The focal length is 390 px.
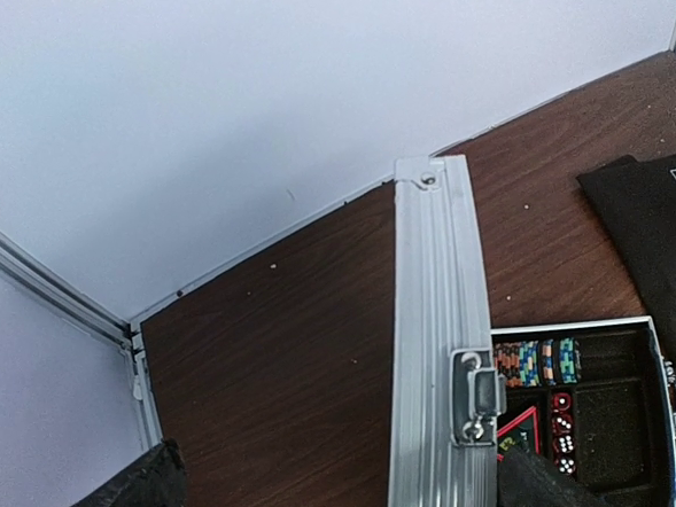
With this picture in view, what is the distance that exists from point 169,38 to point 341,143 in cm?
22.8

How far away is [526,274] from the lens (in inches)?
14.57

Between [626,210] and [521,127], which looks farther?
[521,127]

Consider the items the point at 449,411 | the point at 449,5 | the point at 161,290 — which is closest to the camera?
the point at 449,411

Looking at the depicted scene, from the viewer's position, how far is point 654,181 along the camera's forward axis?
1.200 ft

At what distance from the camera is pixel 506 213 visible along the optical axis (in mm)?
417

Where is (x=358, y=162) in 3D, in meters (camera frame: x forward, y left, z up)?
(0.471, -0.026, 0.113)

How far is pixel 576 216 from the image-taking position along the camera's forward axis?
0.390 metres

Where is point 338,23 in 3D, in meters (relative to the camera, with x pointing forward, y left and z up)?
(0.333, 0.000, 0.225)

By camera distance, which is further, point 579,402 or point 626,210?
point 626,210

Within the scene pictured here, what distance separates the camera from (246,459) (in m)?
0.337

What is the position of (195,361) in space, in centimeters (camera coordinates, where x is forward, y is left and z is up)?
(41.4, 16.5, -12.4)

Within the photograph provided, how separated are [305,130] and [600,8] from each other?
497 millimetres

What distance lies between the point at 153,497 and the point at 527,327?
1.040 feet

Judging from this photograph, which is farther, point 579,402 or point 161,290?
point 161,290

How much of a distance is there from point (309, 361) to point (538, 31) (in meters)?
0.511

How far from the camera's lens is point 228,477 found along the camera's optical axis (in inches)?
12.96

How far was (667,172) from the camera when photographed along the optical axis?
366mm

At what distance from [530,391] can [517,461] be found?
0.832ft

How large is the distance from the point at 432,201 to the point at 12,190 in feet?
1.319

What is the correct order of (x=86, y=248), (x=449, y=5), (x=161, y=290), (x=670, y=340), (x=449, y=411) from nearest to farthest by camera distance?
1. (x=449, y=411)
2. (x=670, y=340)
3. (x=449, y=5)
4. (x=86, y=248)
5. (x=161, y=290)

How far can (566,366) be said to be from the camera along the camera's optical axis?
0.274 m

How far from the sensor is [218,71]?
323mm
